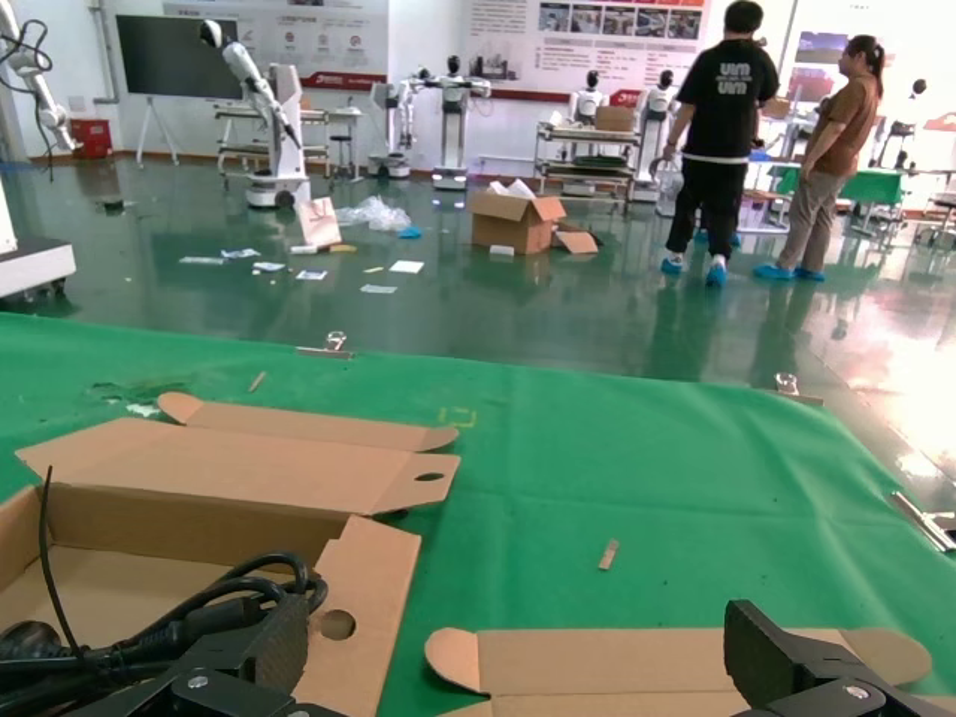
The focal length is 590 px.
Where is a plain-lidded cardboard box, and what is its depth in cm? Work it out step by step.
Position in the image: (519, 223)
Edges: (472, 219), (551, 226)
Size in the image = √((551 - 472)² + (226 - 219)²) = 79 px
Real size ≈ 57.7 cm
Distance = focal length × real size / size in the image = 590 × 57.7 / 79 = 430.9 cm
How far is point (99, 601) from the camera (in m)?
0.372
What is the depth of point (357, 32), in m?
5.413
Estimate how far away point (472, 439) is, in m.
0.588
